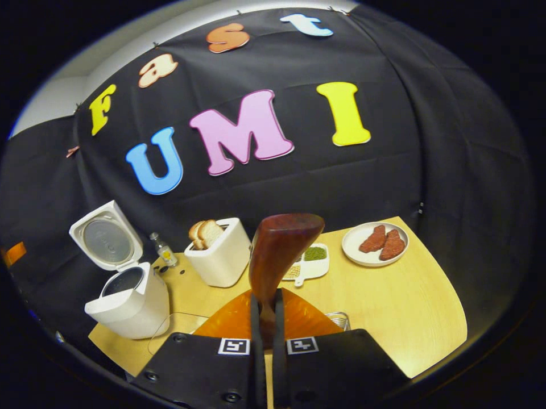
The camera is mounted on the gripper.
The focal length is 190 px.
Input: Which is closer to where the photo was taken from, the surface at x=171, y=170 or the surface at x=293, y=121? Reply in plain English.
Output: The nearer one is the surface at x=293, y=121.
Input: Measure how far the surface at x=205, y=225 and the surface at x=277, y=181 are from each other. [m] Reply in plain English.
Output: Roughly 0.339 meters in a straight line.
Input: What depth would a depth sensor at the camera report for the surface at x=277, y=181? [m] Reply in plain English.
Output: 0.706 meters from the camera.
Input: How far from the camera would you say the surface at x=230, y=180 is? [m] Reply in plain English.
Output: It's 0.725 meters away.
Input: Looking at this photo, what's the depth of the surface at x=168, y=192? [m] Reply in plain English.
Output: It's 0.771 meters away.
